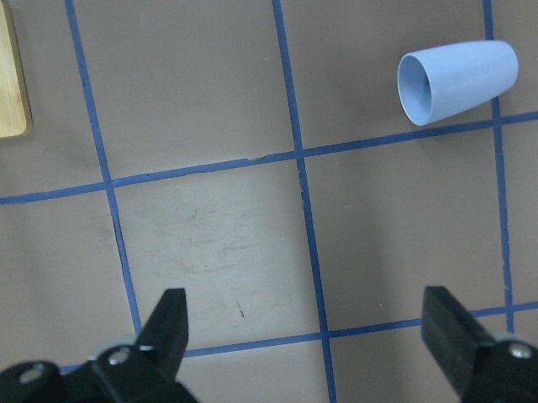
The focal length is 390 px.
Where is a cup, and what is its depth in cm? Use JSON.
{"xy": [445, 80], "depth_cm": 39.3}
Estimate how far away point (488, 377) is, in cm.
8.8
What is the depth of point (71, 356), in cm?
51.8
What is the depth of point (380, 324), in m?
0.51
